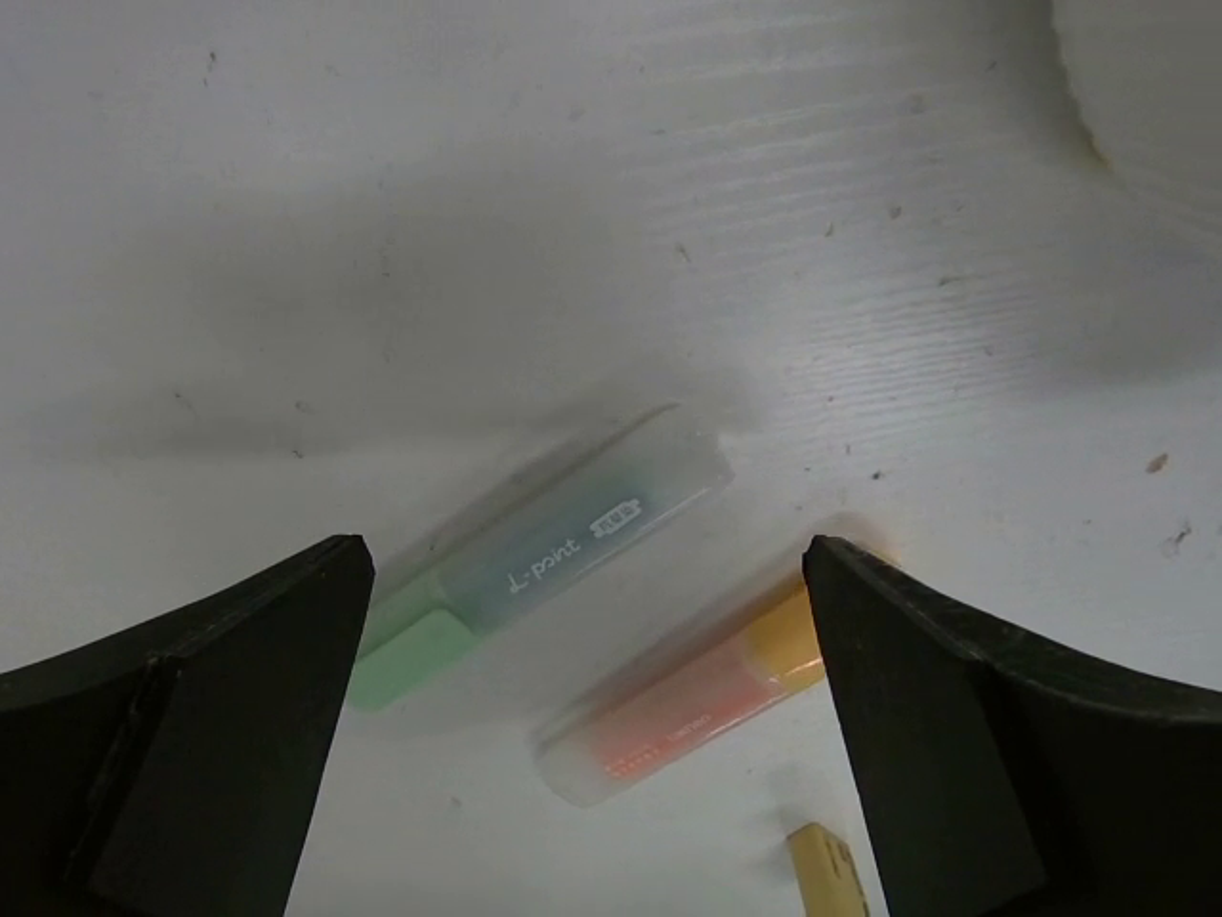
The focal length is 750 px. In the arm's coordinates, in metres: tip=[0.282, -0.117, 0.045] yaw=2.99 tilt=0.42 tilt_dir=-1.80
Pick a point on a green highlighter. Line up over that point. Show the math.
Green highlighter: at (659, 467)
Where the gripper would land: (586, 490)
Offset right in the image: about 0.017 m
Offset up in the image: about 0.004 m
Image right, in the arm's axes = (cos(yaw), sin(yaw)) = (cos(2.99), sin(2.99)) = (-0.989, 0.151)
Image up, in the arm's axes = (-sin(yaw), cos(yaw)) = (-0.151, -0.989)
Move = offset right * image right + offset up * image up = 0.017 * (-0.989, 0.151) + 0.004 * (-0.151, -0.989) = (-0.017, -0.001) m
New position = tip + move = (0.282, -0.117) + (-0.017, -0.001) = (0.265, -0.118) m
Length of the move = sqrt((-0.017)^2 + (-0.001)^2) = 0.017 m
Lined up already (within 0.02 m)? 0.017 < 0.02, so yes
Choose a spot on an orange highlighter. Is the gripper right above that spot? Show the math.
Orange highlighter: at (770, 660)
Where the gripper would land: (586, 490)
Offset right in the image: about 0.046 m
Offset up in the image: about -0.047 m
Image right, in the arm's axes = (cos(yaw), sin(yaw)) = (cos(2.99), sin(2.99)) = (-0.989, 0.151)
Image up, in the arm's axes = (-sin(yaw), cos(yaw)) = (-0.151, -0.989)
Move = offset right * image right + offset up * image up = 0.046 * (-0.989, 0.151) + (-0.047) * (-0.151, -0.989) = (-0.038, 0.053) m
New position = tip + move = (0.282, -0.117) + (-0.038, 0.053) = (0.244, -0.064) m
Length of the move = sqrt((-0.038)^2 + 0.053^2) = 0.065 m
Lined up (within 0.02 m)? 0.065 >= 0.02, so no
